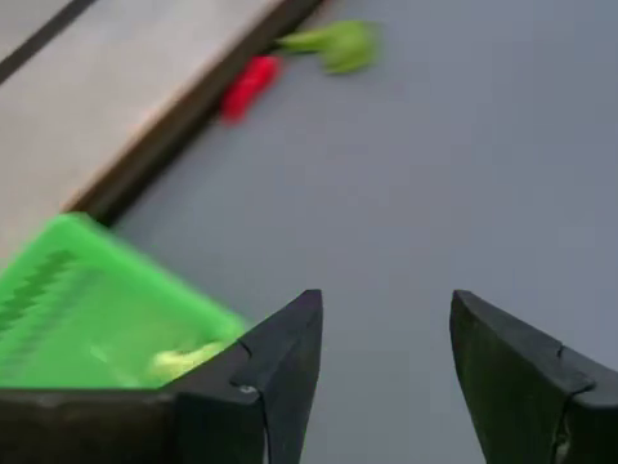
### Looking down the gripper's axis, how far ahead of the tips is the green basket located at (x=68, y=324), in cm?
Something like 10.4 cm.

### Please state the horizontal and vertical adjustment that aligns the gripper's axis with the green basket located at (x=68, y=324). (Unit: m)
Move the gripper 0.169 m to the left and 0.070 m down.

